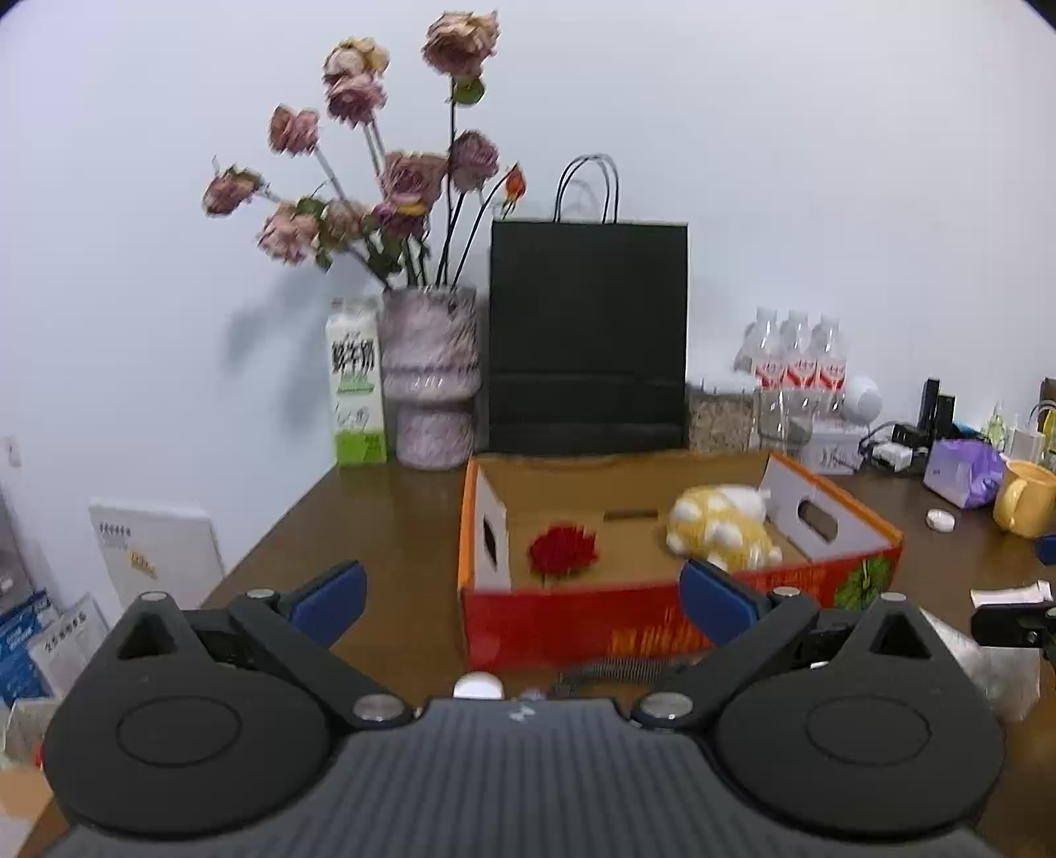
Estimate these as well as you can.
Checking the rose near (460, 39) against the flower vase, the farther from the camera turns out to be the flower vase.
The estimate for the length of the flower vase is 241 mm.
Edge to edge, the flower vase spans 130 mm.
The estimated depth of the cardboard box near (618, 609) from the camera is 277 mm.
